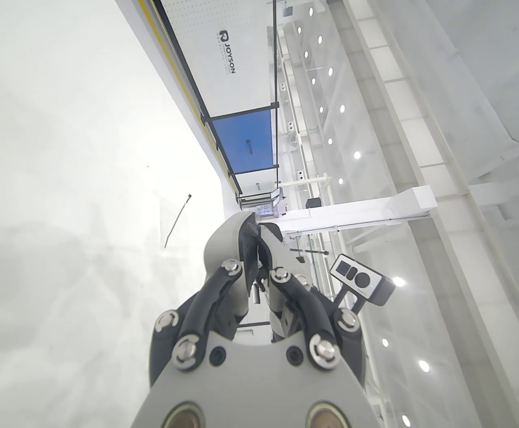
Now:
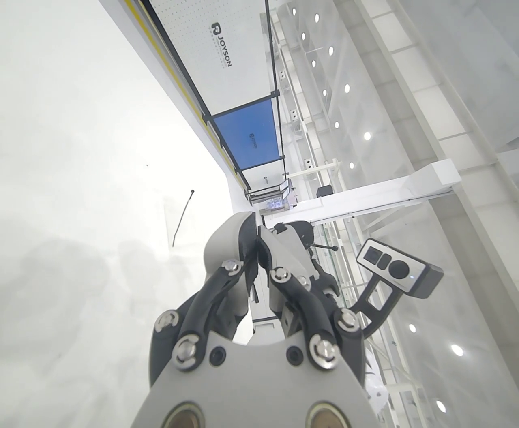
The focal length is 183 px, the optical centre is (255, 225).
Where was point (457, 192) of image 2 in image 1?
[433, 216]
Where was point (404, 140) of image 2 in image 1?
[390, 163]
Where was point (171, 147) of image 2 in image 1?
[173, 150]
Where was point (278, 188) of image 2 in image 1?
[269, 195]
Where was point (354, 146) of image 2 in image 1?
[344, 163]
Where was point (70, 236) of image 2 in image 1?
[74, 232]
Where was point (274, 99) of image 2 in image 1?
[273, 109]
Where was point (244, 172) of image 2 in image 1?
[237, 176]
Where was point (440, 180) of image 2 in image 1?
[419, 204]
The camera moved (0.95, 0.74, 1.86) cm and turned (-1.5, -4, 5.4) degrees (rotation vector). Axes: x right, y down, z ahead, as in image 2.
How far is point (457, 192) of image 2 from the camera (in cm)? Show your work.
In image 1: (433, 216)
Lens distortion: too large to triangulate
Depth by eye ~ 229.2 cm
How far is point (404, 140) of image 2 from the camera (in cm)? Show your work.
In image 1: (390, 163)
Lens distortion: small
With the camera's turn undone = (390, 163) rotated by (1.5, 4, -5.4) degrees = (405, 140)
Parallax in x = 405 - 404 = 1 px, too small to triangulate
Depth by eye ~ 305.5 cm
